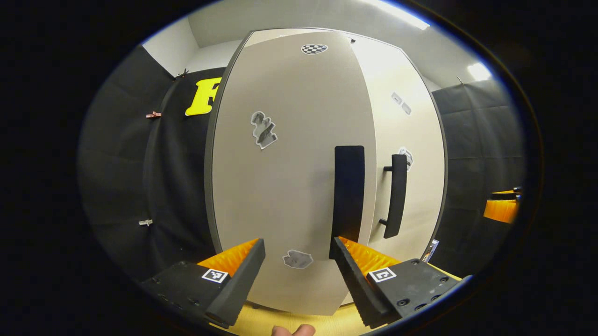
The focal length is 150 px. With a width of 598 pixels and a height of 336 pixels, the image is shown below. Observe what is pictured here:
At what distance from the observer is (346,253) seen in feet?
0.345

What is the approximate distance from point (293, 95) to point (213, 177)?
18.9 centimetres

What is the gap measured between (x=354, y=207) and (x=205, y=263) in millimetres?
149

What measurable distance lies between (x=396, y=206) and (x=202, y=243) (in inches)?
38.00

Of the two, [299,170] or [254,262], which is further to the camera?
[299,170]

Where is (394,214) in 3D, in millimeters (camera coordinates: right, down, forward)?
(112, 59, 142)

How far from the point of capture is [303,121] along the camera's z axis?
17.1cm

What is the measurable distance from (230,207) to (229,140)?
118 millimetres

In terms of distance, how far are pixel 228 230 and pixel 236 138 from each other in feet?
0.556

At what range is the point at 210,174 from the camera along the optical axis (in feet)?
0.719

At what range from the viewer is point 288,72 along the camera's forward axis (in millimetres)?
180

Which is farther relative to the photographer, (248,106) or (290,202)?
(248,106)

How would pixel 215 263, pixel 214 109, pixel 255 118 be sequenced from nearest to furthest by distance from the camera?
1. pixel 215 263
2. pixel 255 118
3. pixel 214 109

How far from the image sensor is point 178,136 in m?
0.626

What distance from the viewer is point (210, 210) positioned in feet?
0.726

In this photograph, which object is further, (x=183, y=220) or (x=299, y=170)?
(x=183, y=220)

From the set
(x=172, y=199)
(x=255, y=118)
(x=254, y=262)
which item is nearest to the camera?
(x=254, y=262)

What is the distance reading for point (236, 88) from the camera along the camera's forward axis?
21.3 centimetres

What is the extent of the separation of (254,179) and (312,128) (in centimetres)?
10.6

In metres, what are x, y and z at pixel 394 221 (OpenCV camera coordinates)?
(0.116, 0.070, 0.143)

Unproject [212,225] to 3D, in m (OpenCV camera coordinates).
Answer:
(-0.154, 0.112, 0.222)

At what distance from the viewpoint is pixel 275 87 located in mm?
186

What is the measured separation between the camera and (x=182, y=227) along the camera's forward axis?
623 millimetres
